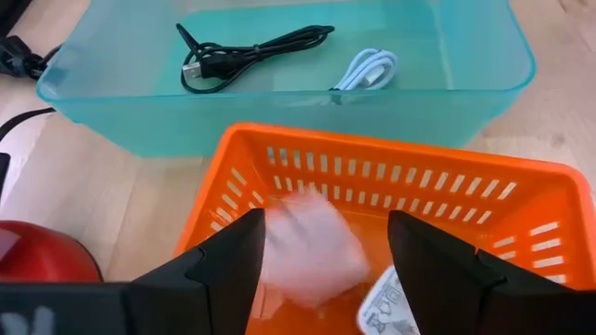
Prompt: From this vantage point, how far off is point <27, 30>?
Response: 0.315 m

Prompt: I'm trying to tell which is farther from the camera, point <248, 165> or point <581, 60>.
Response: point <581, 60>

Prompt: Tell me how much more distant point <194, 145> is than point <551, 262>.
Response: 0.078 m

